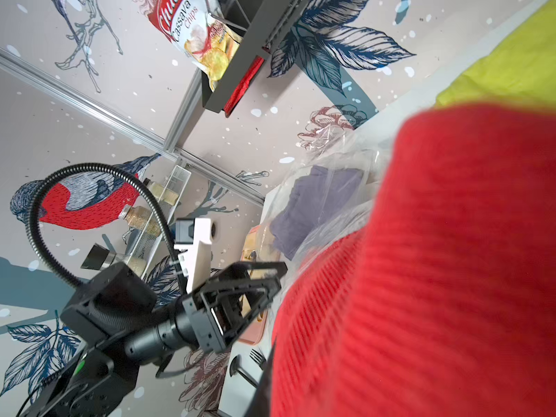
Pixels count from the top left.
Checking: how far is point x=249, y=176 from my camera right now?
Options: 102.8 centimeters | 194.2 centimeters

102.8 centimeters

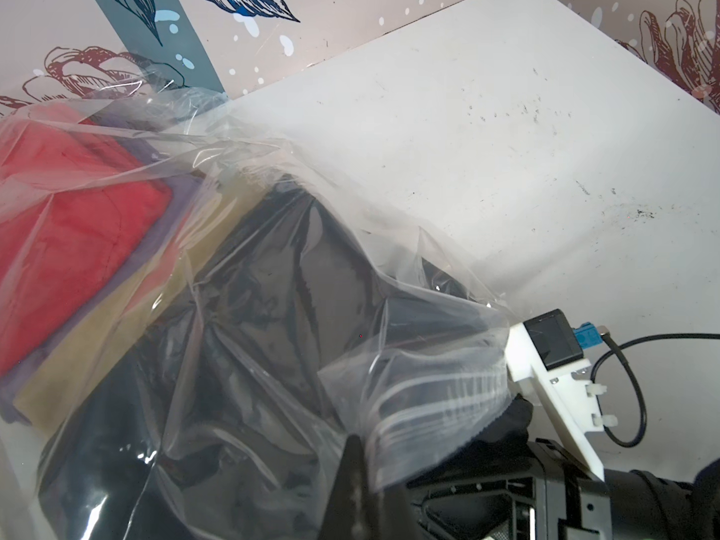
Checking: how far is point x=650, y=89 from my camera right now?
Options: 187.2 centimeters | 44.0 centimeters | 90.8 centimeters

44.0 centimeters

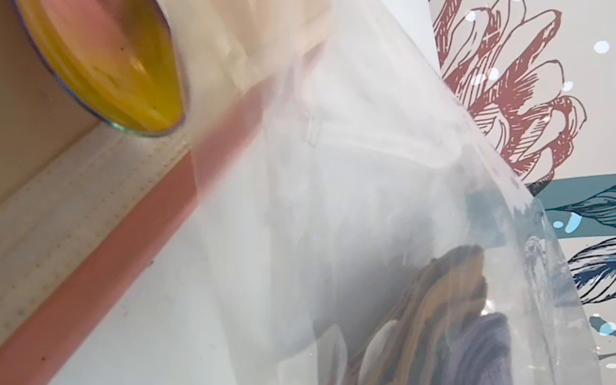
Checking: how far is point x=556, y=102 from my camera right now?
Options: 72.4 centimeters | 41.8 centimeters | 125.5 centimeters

41.8 centimeters

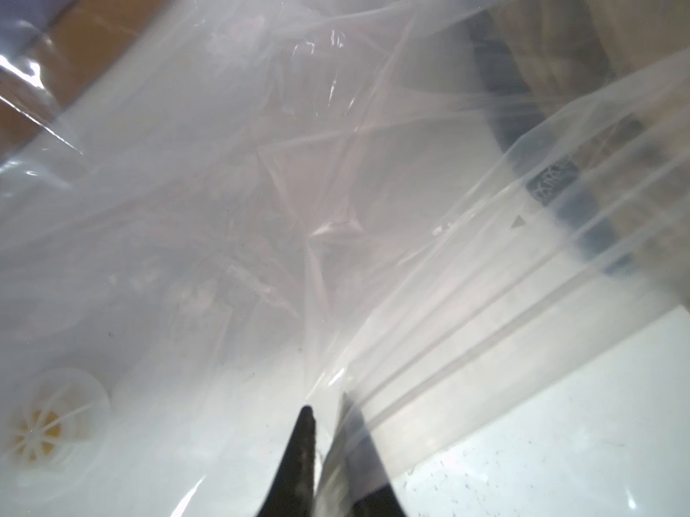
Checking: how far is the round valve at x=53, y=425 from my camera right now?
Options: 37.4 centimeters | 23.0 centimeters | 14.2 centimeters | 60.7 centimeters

14.2 centimeters

